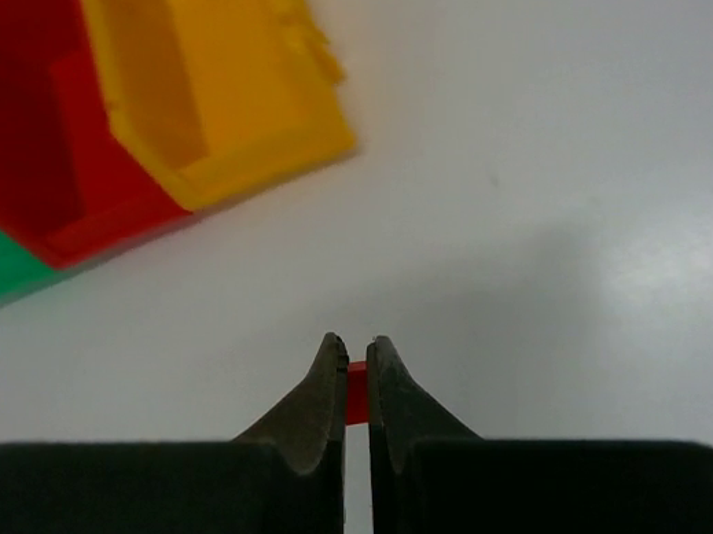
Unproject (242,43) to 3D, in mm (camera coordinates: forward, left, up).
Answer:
(364, 77, 151)

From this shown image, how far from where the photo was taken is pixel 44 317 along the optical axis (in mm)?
428

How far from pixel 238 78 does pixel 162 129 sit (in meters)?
0.07

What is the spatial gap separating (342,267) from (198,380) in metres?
0.13

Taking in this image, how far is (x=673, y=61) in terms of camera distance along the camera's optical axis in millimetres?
275

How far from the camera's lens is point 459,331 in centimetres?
31.2

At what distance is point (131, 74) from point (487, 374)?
0.887 ft

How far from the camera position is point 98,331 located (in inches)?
16.07

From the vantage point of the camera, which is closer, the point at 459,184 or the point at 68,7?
the point at 459,184

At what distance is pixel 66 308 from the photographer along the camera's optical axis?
420 millimetres

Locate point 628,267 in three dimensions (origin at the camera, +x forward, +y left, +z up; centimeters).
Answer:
(28.1, -14.3, 0.0)

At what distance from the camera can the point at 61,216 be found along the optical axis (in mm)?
391

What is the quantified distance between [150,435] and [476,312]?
25.0 centimetres

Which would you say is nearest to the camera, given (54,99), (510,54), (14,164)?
(510,54)

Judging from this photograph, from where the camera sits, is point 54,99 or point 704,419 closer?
point 704,419

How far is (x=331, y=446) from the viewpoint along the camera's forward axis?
0.08 meters

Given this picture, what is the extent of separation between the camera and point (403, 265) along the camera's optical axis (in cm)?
32.5

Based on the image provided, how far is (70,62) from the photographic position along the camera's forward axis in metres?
0.42

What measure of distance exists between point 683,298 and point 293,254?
22.4 centimetres

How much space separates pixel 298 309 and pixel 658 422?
0.21 metres

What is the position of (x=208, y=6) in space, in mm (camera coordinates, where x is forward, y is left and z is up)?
(373, 103, 181)

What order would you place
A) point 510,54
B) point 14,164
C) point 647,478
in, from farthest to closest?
point 14,164 > point 510,54 > point 647,478

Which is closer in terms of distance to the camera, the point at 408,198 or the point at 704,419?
the point at 704,419
